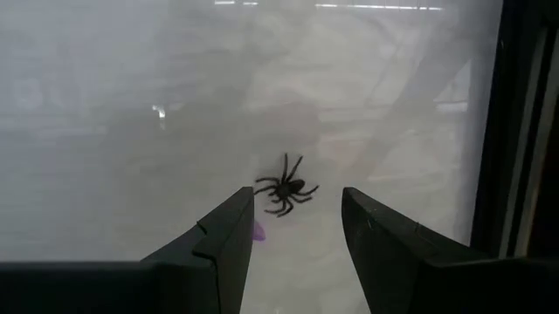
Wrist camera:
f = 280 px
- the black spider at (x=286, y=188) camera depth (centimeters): 15.0
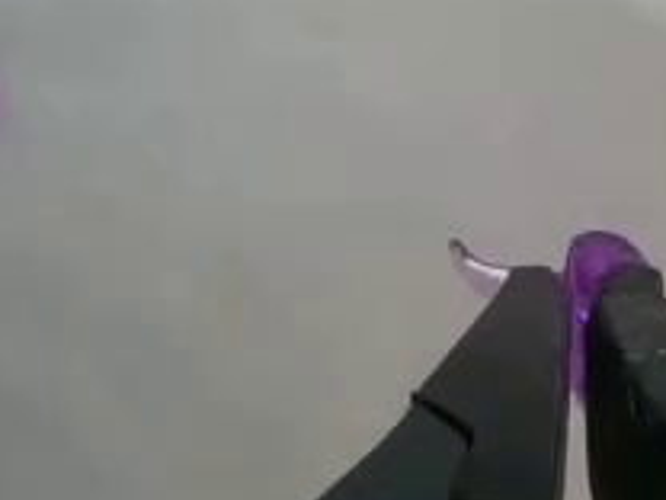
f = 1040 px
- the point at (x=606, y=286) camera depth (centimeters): 9.9
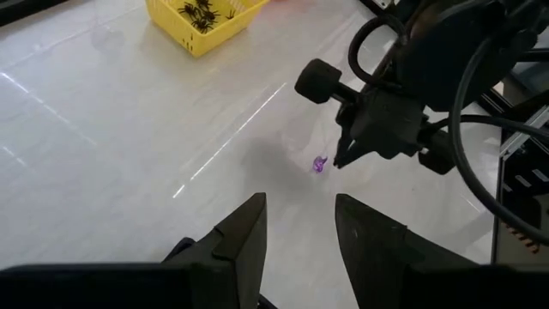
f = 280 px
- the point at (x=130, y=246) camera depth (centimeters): 27.0
